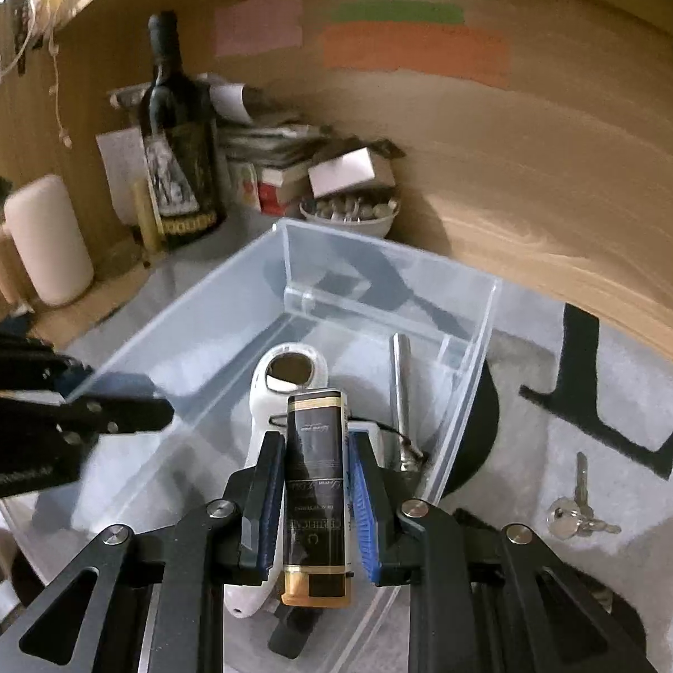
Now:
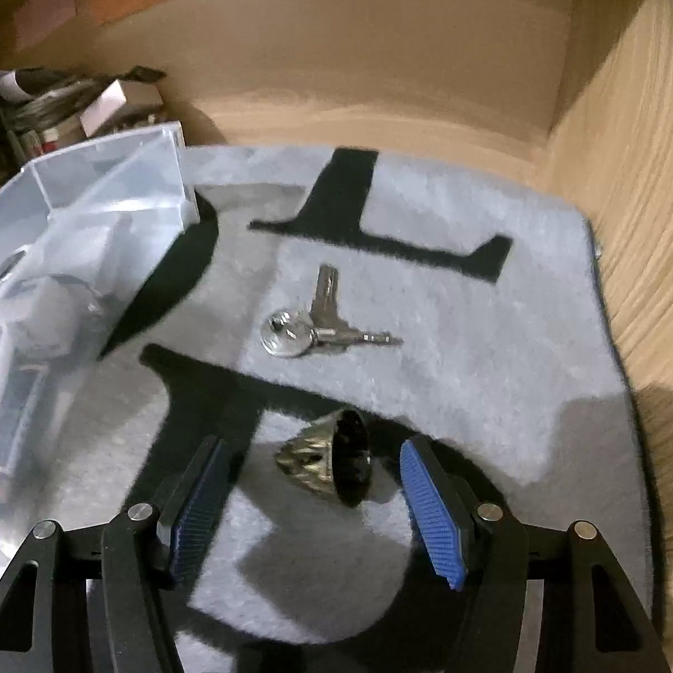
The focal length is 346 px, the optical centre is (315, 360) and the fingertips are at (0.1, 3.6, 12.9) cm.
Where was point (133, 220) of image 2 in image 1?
[410, 344]
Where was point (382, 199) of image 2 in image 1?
[607, 384]
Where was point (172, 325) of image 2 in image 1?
[474, 491]
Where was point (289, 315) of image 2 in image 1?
[567, 506]
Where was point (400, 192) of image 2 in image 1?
[617, 376]
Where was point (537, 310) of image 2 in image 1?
out of view
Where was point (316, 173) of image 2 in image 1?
[560, 339]
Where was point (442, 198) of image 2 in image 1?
[644, 390]
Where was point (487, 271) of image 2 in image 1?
[665, 468]
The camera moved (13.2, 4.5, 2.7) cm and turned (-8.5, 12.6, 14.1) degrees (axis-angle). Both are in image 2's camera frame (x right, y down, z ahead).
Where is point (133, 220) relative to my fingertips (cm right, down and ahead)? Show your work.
Match in image 1: (410, 344)
Lens distortion: too large to triangulate
Depth by eye ≈ 20.6 cm
Right of the camera ≈ -13.0 cm
Down from the camera ≈ -10.0 cm
Offset = (right, down, depth) - fingertips = (-13.0, -10.0, 20.6) - (0.1, 3.6, 12.9) = (-13.1, -13.6, 7.7) cm
Is that point where the fingertips would close? no
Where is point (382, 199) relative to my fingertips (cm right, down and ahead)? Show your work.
Match in image 1: (607, 384)
Lens distortion: too large to triangulate
Depth by eye ≈ 21.7 cm
Right of the camera ≈ 4.6 cm
Down from the camera ≈ -11.1 cm
Offset = (right, down, depth) - fingertips = (4.6, -11.1, 21.7) - (0.1, 3.6, 12.9) = (4.5, -14.7, 8.8) cm
Is that point where the fingertips would close? no
